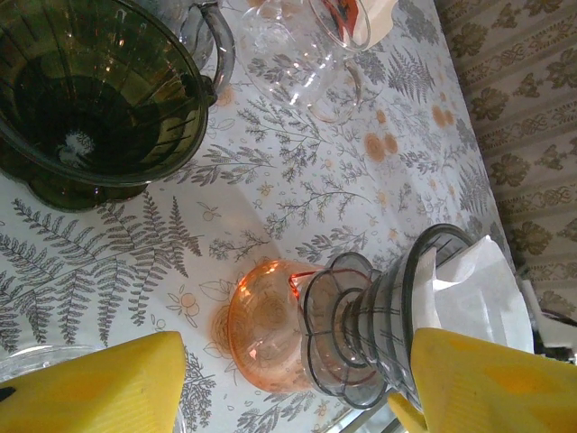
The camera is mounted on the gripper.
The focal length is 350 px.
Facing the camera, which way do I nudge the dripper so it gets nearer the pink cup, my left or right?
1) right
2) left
1)
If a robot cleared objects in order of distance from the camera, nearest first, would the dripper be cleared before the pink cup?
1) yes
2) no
1)
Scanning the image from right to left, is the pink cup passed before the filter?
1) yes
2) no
2)
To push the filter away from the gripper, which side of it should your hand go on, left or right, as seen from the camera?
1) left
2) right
1)
